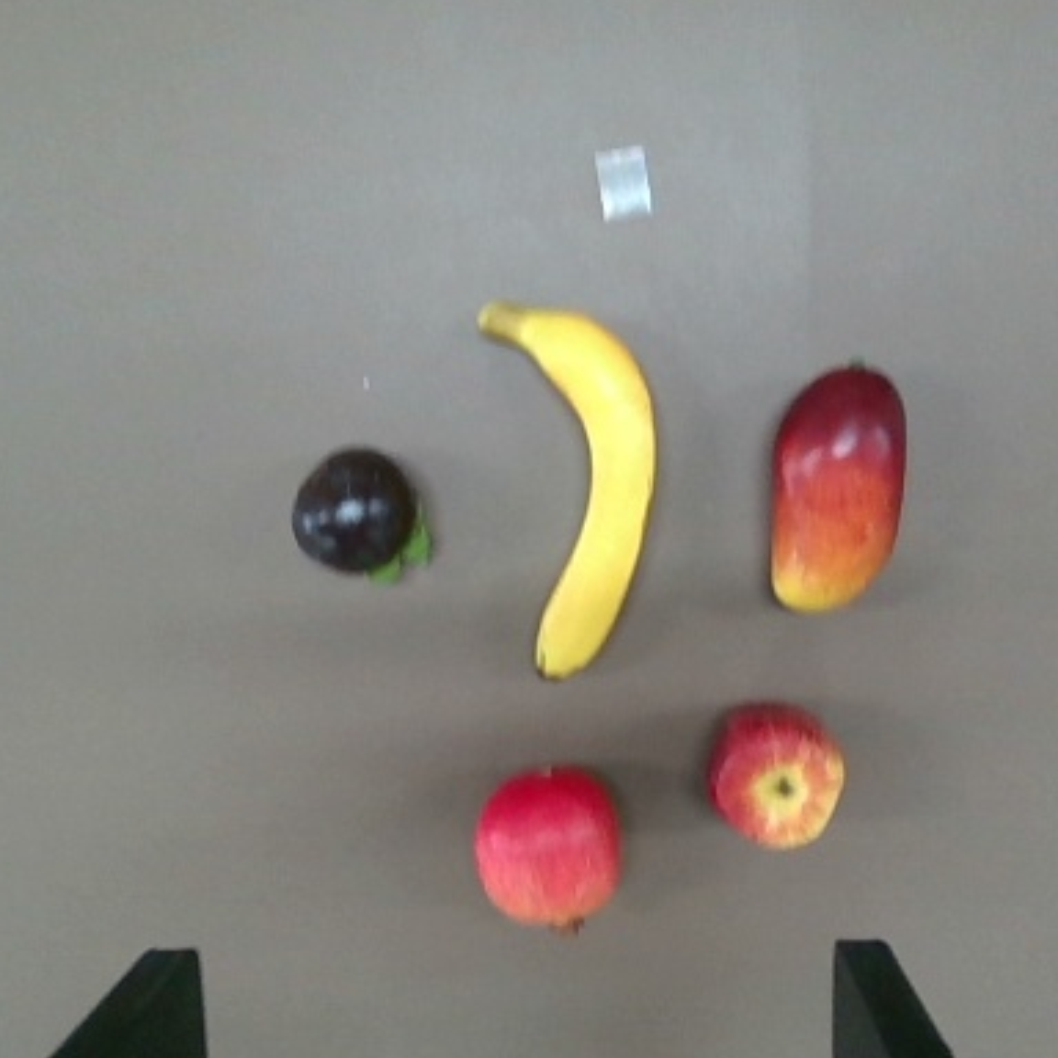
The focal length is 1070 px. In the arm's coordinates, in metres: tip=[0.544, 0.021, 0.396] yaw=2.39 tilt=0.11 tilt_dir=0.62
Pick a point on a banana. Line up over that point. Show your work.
Banana: at (588, 362)
Where the gripper would land: (587, 543)
Error right in the picture ≈ 0.002 m
Error up in the picture ≈ 0.088 m
Picture right, in the arm's axes = (cos(yaw), sin(yaw)) = (cos(2.39), sin(2.39)) = (-0.731, 0.683)
Picture up, in the arm's axes = (-sin(yaw), cos(yaw)) = (-0.683, -0.731)
Move = error right × picture right + error up × picture up = 0.002 × (-0.731, 0.683) + 0.088 × (-0.683, -0.731) = (-0.062, -0.063) m
Goal = tip + move = (0.544, 0.021) + (-0.062, -0.063) = (0.482, -0.042) m
Length of the move = √((-0.062)² + (-0.063)²) = 0.088 m
Lined up before the move (within 0.02 m)? 0.088 ≥ 0.02, so no
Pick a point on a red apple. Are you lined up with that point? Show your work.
Red apple: at (778, 772)
Where the gripper would land: (587, 543)
Error right in the picture ≈ 0.090 m
Error up in the picture ≈ -0.105 m
Picture right, in the arm's axes = (cos(yaw), sin(yaw)) = (cos(2.39), sin(2.39)) = (-0.731, 0.683)
Picture up, in the arm's axes = (-sin(yaw), cos(yaw)) = (-0.683, -0.731)
Move = error right × picture right + error up × picture up = 0.090 × (-0.731, 0.683) + (-0.105) × (-0.683, -0.731) = (0.006, 0.138) m
Goal = tip + move = (0.544, 0.021) + (0.006, 0.138) = (0.550, 0.159) m
Length of the move = √(0.006² + 0.138²) = 0.138 m
Lined up (within 0.02 m)? 0.138 ≥ 0.02, so no
